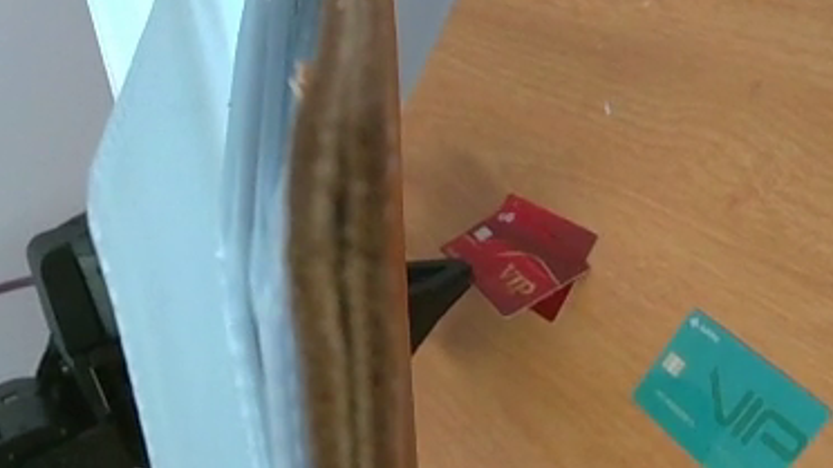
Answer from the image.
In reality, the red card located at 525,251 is 6.4 centimeters wide.
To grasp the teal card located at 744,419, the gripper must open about 5.2 centimeters.
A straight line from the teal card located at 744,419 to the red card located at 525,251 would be 17.5 centimeters long.
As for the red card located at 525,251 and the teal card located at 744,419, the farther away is the red card.
